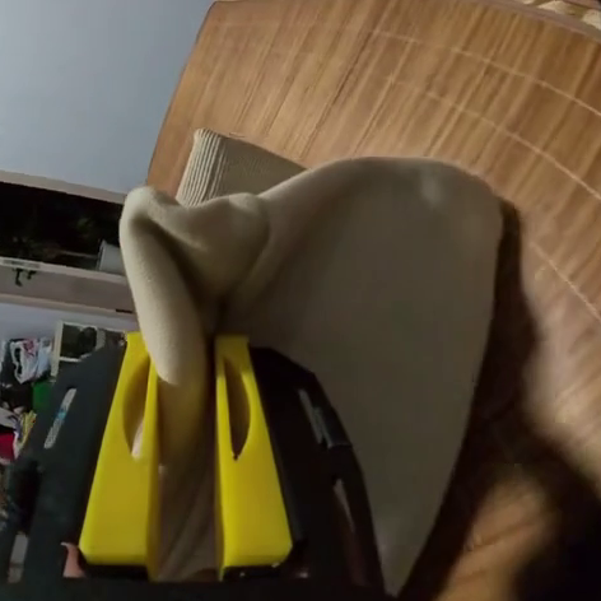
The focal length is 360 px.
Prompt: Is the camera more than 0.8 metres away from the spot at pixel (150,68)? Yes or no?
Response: yes

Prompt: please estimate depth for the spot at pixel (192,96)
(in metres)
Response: 1.18

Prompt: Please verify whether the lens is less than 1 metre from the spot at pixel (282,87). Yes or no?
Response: yes

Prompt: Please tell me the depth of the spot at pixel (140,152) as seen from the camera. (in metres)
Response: 2.05

